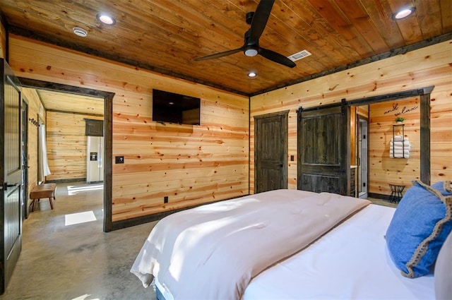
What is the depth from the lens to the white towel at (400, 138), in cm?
486.7
